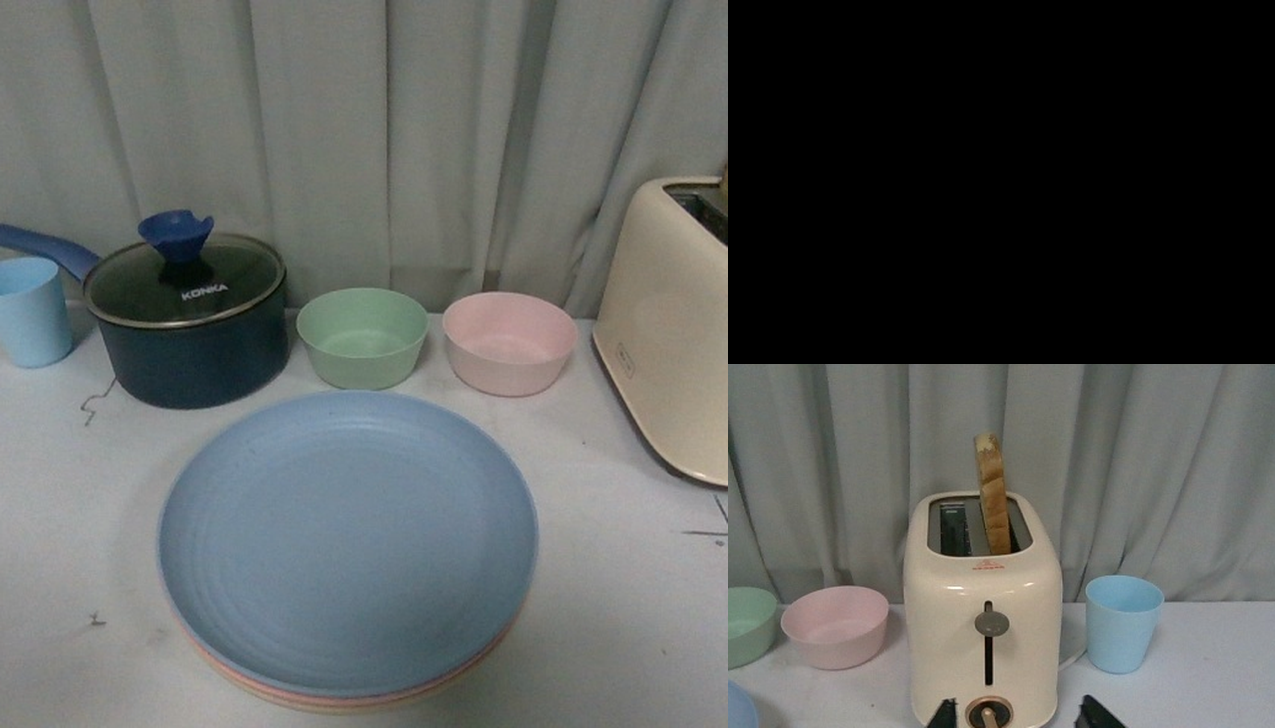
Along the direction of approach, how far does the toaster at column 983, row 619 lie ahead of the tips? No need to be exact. 0.21 m
